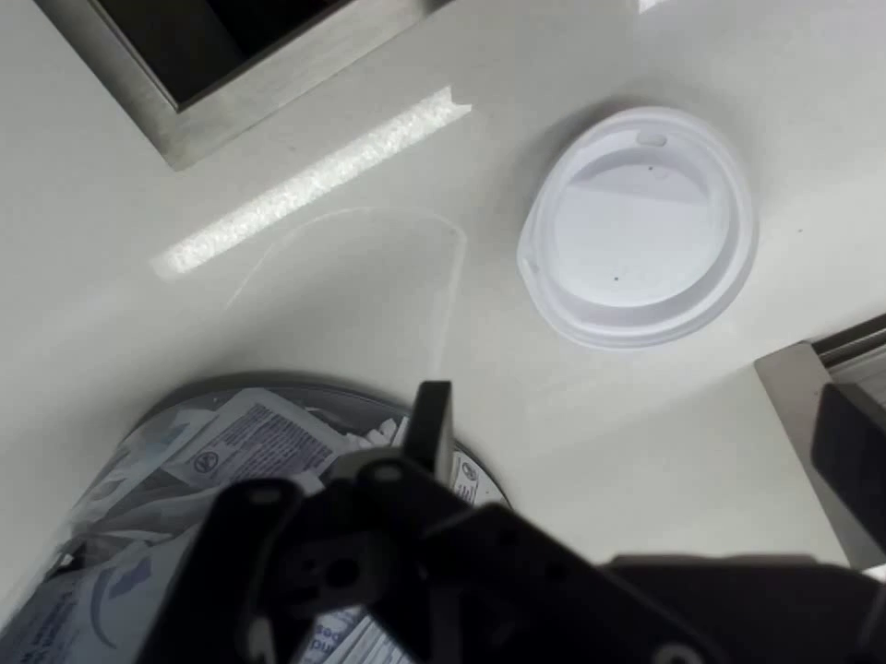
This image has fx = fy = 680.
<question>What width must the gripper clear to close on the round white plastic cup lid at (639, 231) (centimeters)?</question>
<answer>9 cm</answer>
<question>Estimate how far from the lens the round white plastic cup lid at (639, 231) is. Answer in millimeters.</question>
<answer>Roughly 265 mm from the viewpoint.</answer>
